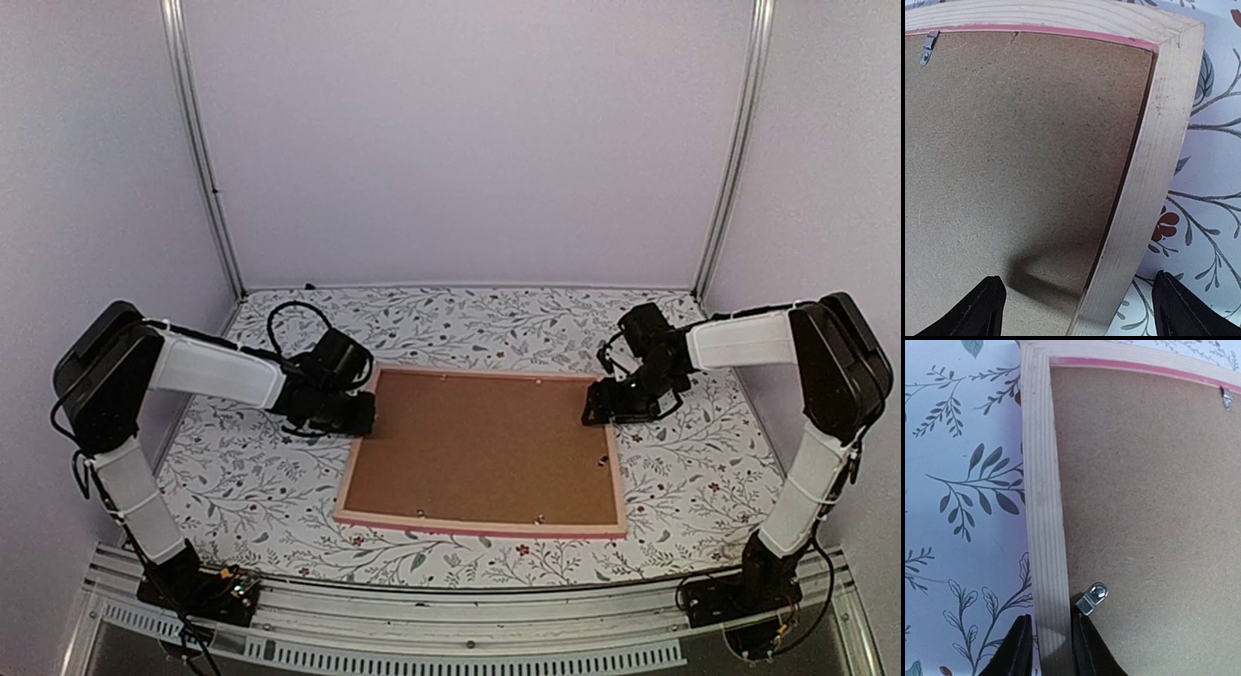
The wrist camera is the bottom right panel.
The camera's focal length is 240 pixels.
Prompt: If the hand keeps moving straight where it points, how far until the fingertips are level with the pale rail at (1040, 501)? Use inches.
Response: Approx. 1.3 in.

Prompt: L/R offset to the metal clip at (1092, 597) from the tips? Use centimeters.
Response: Probably 1.8 cm right.

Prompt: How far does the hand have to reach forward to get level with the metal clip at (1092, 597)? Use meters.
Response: The metal clip at (1092, 597) is 0.013 m ahead.

